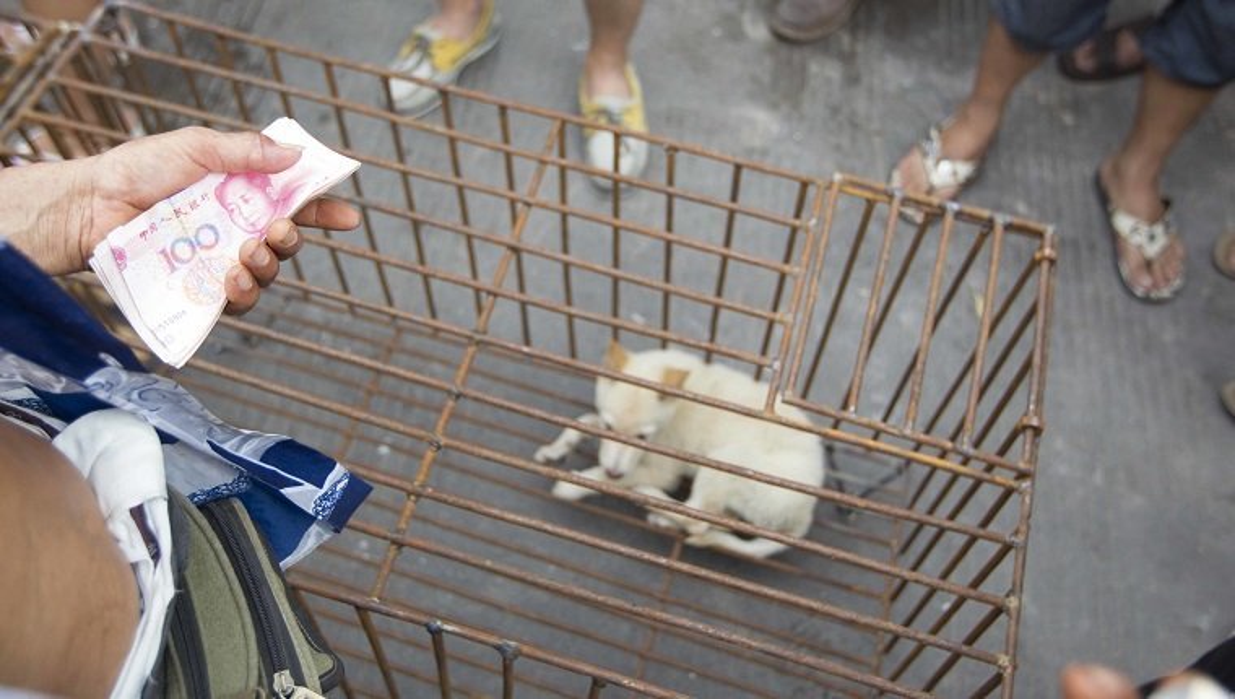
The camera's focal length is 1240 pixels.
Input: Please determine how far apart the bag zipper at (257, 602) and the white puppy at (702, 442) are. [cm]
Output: 65 cm or so.
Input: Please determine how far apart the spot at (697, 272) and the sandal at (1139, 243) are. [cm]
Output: 63 cm or so.
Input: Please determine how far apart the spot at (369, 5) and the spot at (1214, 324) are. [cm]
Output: 139 cm or so.
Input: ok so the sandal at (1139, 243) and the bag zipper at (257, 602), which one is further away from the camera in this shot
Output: That would be the sandal.
